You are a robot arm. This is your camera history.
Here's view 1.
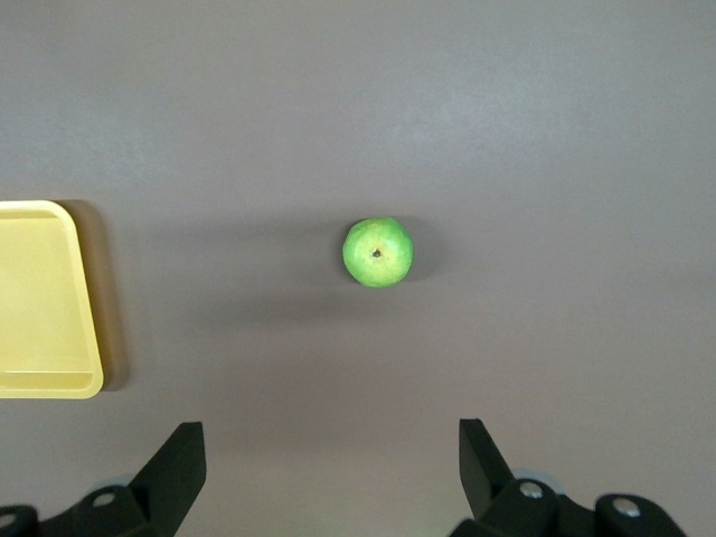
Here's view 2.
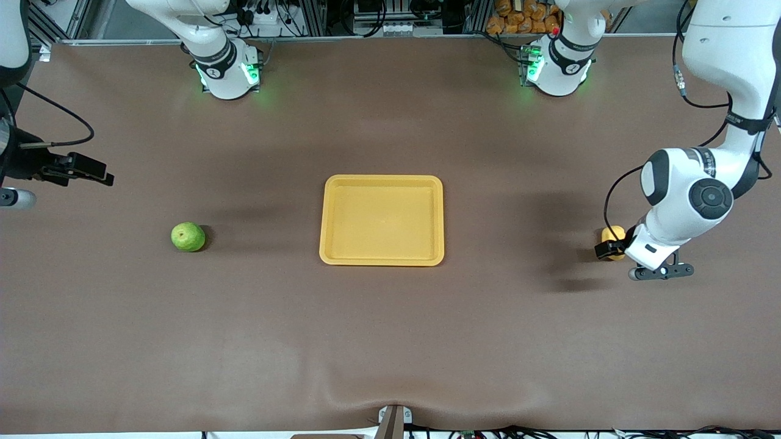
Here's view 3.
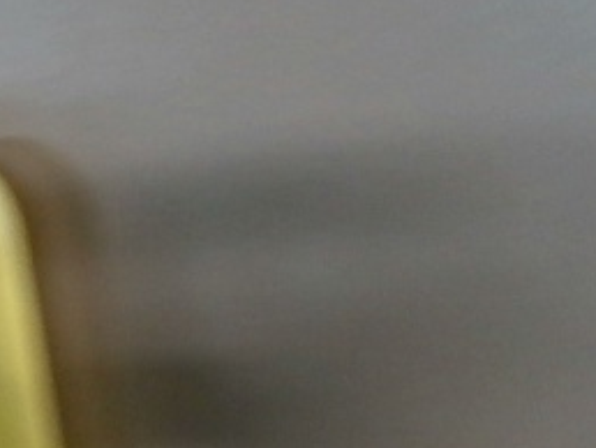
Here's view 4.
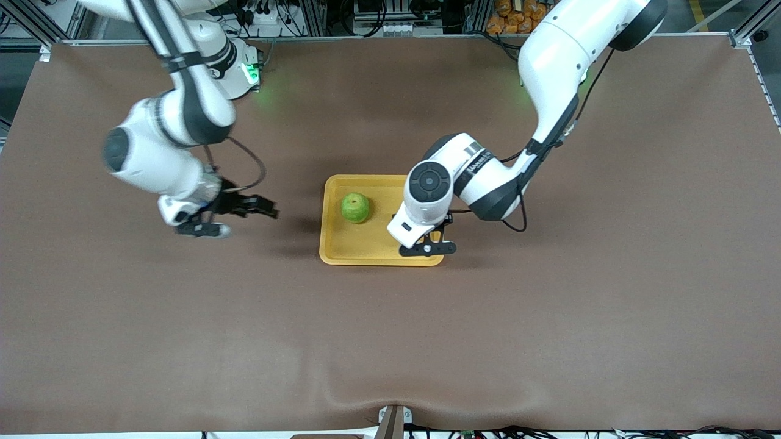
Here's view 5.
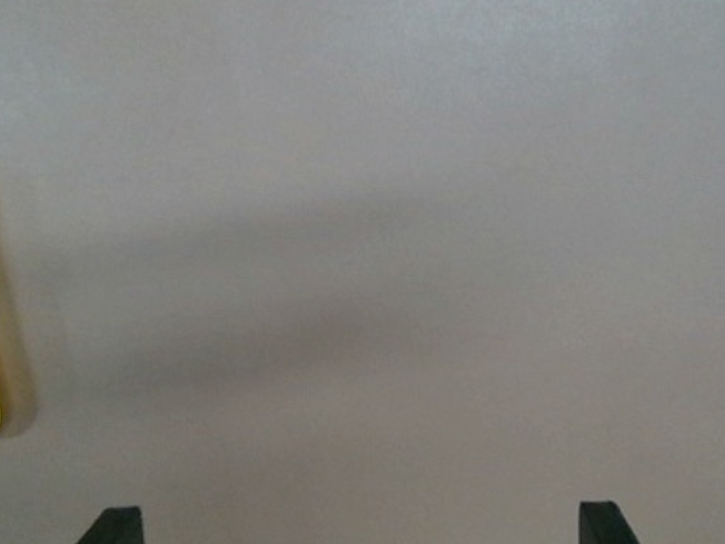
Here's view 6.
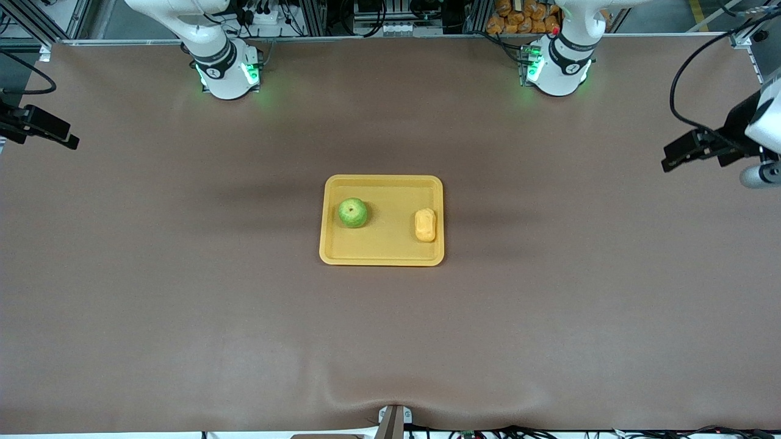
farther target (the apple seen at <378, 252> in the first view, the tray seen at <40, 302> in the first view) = the tray
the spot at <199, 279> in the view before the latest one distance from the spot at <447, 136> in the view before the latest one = 24.2 cm
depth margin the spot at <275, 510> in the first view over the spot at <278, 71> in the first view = 14.3 cm
